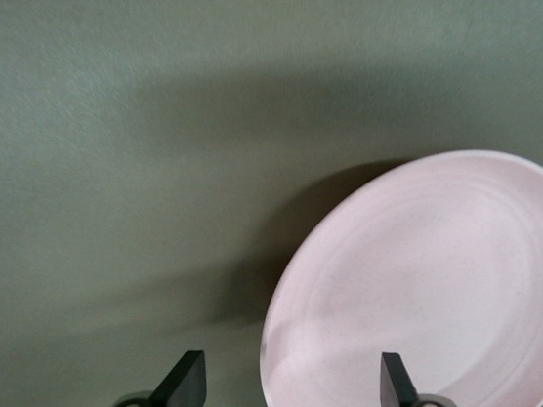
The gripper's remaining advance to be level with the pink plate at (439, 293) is 0.061 metres.
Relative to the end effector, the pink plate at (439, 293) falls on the right.
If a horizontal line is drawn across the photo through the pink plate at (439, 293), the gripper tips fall below it.
